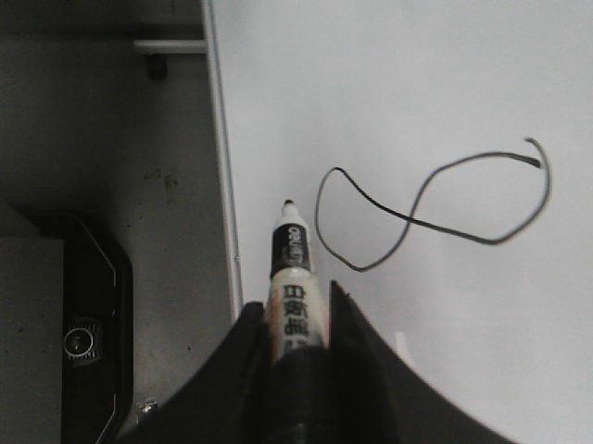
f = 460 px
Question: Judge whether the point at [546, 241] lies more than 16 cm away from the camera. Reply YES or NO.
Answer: YES

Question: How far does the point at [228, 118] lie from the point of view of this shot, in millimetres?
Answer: 438 mm.

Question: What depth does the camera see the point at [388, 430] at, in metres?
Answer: About 0.06 m from the camera.

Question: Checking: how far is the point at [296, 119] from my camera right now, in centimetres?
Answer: Looks like 36 cm.

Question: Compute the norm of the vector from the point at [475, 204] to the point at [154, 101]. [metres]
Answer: They're about 1.03 m apart.

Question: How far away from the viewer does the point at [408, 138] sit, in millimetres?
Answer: The depth is 282 mm.

